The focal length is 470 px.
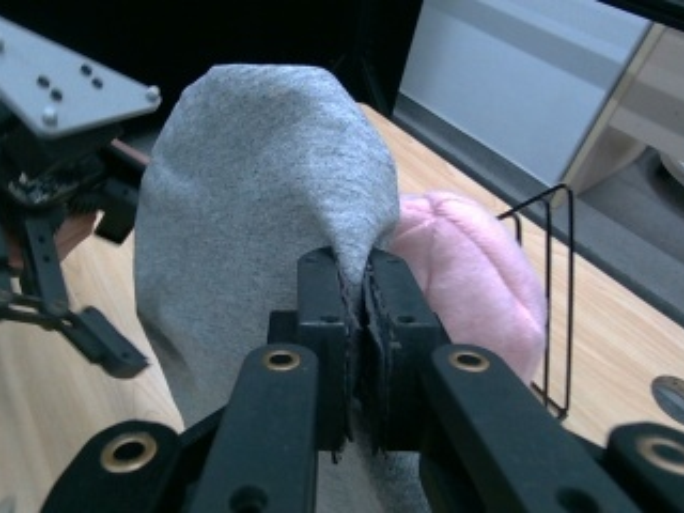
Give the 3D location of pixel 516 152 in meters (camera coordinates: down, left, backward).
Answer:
(-0.350, -0.583, -1.607)

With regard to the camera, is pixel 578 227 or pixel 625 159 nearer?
pixel 578 227

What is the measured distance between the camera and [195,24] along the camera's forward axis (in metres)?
0.989

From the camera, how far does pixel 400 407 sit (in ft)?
0.260

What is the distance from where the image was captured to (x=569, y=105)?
140.5cm

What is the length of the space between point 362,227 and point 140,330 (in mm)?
361

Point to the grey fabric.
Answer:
(253, 193)

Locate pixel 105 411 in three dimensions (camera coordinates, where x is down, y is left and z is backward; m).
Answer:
(0.121, 0.184, -0.348)

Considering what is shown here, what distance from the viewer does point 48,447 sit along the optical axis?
324 millimetres

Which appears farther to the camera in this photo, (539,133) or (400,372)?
(539,133)

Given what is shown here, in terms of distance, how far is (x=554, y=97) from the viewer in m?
1.431

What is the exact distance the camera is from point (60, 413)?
34.2 centimetres

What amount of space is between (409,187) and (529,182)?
3.781 feet

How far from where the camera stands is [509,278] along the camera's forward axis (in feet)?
0.791

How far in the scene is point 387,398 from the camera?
3.11 inches

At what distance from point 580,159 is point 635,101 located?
209mm

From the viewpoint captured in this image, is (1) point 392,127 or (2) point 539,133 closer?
(1) point 392,127

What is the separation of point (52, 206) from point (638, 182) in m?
1.967
